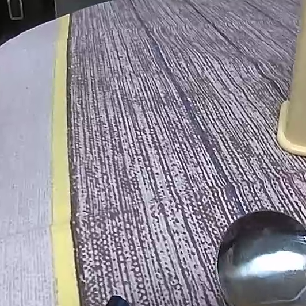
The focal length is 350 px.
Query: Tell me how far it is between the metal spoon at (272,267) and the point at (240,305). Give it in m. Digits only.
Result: 0.020
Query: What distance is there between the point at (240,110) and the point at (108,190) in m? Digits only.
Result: 0.111
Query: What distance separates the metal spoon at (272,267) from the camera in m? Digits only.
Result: 0.125
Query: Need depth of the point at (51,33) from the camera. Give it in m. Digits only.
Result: 0.388
